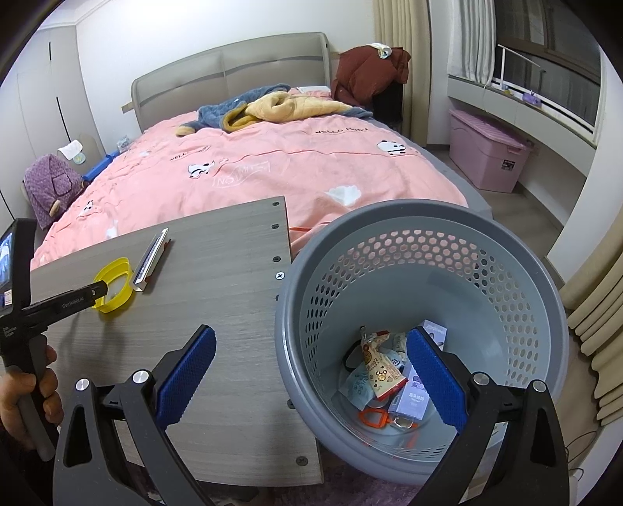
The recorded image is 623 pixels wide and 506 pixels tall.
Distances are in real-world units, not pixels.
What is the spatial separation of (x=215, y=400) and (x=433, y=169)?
0.649 metres

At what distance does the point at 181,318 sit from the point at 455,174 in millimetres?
766

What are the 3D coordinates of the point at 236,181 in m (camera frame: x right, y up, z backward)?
(-0.165, 0.174, -0.484)

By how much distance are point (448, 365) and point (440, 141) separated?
91.85 inches

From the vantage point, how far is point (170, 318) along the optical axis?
0.636ft

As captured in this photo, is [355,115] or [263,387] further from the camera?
[355,115]

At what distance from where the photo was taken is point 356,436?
0.106m

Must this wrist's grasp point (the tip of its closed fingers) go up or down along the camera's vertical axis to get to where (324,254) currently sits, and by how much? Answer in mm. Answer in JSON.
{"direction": "up", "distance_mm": 42}

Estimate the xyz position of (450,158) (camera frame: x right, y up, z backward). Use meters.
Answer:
(1.219, 0.904, -1.712)

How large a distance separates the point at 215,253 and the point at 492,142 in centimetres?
169.5

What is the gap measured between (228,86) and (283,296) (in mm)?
2211

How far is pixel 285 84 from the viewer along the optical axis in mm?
1125

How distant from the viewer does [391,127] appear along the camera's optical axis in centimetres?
133.7

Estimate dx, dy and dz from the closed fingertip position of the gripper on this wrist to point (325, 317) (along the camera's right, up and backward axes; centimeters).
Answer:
(1.4, -2.4, -12.6)

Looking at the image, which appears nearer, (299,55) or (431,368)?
(431,368)

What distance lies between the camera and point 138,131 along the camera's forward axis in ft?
5.557

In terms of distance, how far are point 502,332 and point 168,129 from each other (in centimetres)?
192.6

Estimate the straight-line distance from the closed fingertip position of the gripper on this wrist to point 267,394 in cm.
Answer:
6.8

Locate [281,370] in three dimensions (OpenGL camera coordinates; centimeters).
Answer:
(-1.9, -7.1, -14.3)

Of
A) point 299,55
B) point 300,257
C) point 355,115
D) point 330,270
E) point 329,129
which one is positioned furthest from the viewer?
point 299,55

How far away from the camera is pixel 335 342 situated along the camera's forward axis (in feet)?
1.063

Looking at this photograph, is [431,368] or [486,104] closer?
[431,368]

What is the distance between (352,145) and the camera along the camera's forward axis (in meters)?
0.614

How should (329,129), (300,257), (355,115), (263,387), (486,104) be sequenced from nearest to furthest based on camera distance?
(263,387) < (300,257) < (329,129) < (355,115) < (486,104)

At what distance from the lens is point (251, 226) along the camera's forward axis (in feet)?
0.892

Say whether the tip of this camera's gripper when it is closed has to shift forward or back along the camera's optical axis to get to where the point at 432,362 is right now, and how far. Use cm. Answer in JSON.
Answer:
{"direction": "back", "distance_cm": 4.7}

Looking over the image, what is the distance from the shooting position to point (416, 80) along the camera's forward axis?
135.7cm
